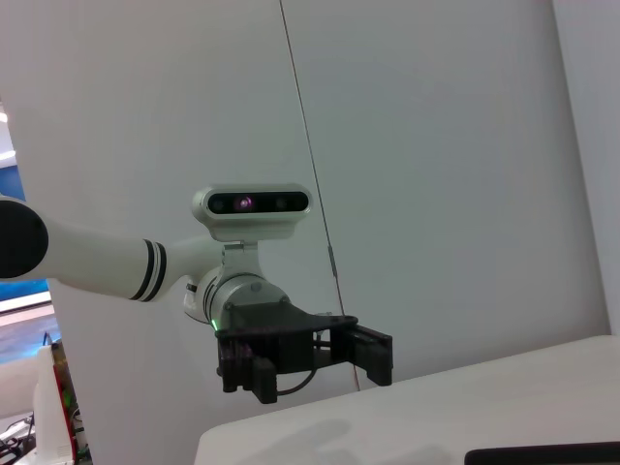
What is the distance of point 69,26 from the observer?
777 millimetres

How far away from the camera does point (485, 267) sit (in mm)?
829

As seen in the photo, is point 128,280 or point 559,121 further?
point 559,121

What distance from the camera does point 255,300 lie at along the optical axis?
518 mm

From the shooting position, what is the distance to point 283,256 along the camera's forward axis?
2.673 feet

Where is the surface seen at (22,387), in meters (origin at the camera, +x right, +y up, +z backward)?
(-1.684, -0.884, -3.397)

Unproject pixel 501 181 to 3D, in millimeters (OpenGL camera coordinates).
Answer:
(257, 73, -819)

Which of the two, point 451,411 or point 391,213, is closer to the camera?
point 451,411

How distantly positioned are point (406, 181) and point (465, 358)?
0.877 feet

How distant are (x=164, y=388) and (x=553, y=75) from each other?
0.690m

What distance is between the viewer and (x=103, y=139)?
0.791m

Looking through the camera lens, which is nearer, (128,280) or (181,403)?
(128,280)

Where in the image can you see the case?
(543, 453)

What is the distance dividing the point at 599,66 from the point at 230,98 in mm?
467

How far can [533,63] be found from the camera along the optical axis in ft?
2.645

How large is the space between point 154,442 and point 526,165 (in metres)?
0.648

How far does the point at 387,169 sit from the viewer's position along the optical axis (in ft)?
2.658

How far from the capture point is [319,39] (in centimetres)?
79.2
